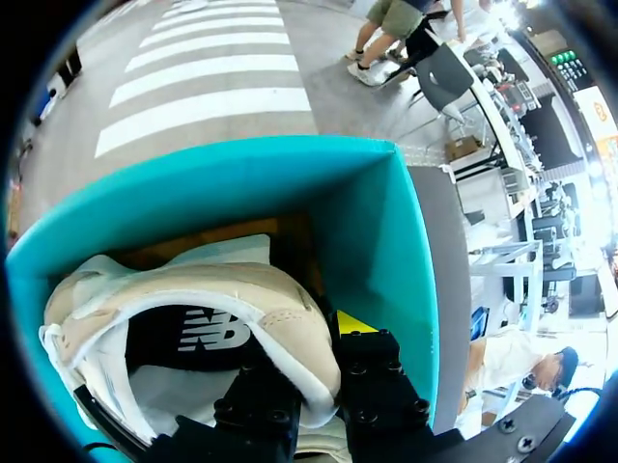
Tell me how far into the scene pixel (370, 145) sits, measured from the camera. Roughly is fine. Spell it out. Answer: Eight centimetres
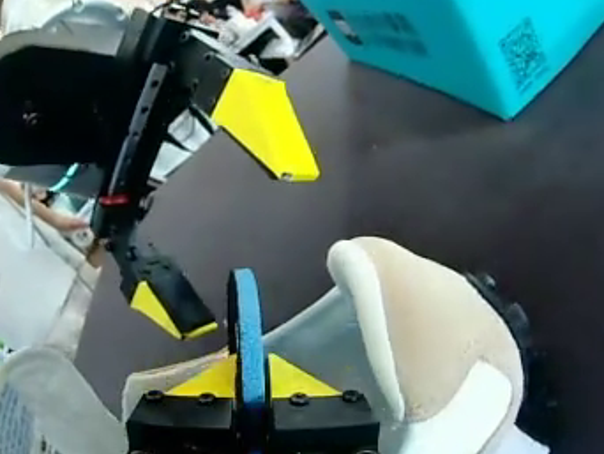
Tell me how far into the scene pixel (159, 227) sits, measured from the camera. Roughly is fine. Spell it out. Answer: Sixty-three centimetres
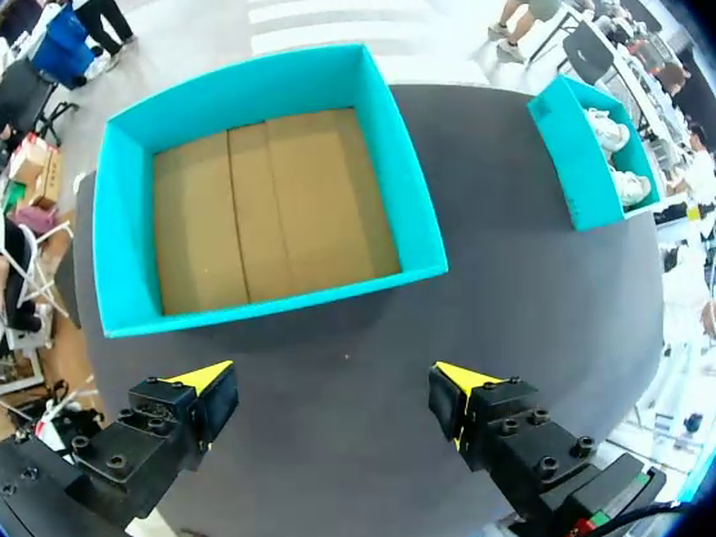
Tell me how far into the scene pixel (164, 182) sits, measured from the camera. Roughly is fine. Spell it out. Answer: Thirty-four centimetres
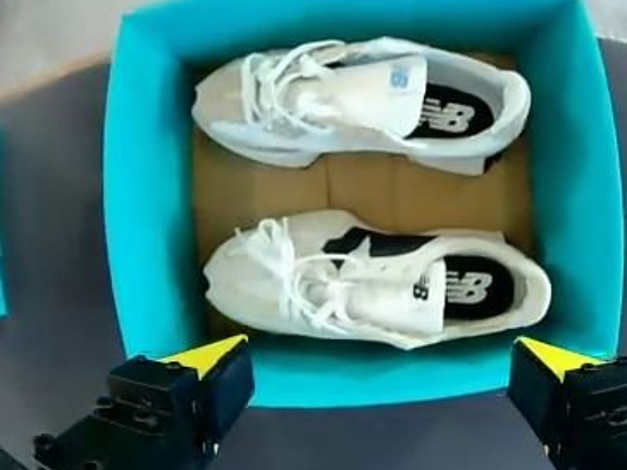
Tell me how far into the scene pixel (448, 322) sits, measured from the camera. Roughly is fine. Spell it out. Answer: Twenty-seven centimetres
